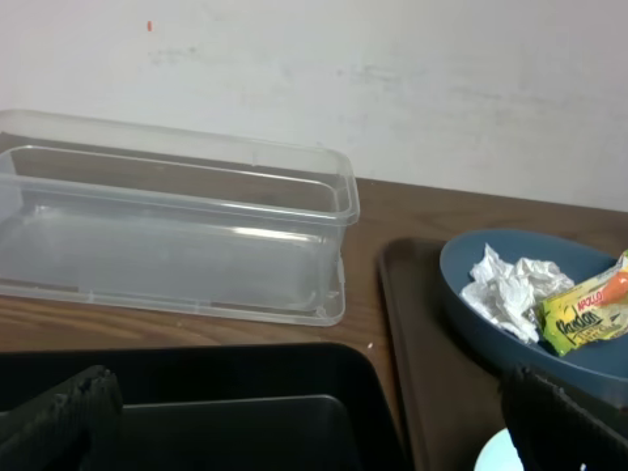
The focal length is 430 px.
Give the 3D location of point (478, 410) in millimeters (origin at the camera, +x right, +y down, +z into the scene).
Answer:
(115, 123, 298)

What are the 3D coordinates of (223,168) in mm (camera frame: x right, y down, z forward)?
(-89, -66, 414)

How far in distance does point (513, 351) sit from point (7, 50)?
0.666 meters

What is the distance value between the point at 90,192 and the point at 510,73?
51.8cm

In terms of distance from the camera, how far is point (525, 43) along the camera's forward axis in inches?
21.01

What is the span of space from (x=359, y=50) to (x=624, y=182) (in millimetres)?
440

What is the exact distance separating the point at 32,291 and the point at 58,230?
0.052m

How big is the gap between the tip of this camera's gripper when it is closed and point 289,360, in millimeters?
187

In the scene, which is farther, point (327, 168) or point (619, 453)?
point (327, 168)

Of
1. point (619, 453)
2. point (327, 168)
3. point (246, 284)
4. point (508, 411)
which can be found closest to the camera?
point (619, 453)

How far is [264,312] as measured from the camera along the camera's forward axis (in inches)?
13.89

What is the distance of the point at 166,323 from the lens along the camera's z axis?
0.331 meters

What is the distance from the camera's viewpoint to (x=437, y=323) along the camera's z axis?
371 millimetres

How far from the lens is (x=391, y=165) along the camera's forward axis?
617 mm

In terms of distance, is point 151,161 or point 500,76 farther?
point 500,76

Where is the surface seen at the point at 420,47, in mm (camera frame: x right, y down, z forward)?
(134, -237, 536)

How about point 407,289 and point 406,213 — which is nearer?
point 407,289

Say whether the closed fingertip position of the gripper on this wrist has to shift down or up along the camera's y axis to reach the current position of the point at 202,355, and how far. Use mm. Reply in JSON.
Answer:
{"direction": "down", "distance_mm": 40}

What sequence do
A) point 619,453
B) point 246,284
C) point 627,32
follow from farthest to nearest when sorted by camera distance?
point 627,32 > point 246,284 > point 619,453

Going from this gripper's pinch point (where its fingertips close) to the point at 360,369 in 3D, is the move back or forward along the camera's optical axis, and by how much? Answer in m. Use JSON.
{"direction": "forward", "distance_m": 0.179}

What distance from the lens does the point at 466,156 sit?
608 mm

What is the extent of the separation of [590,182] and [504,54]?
0.795 ft

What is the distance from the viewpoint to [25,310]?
1.057ft

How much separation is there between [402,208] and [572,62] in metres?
0.286

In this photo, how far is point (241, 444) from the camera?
0.834 feet

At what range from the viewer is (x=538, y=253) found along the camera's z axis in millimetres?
423

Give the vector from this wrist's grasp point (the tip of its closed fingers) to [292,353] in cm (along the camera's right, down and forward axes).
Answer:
(-1.2, 4.3, 17.9)
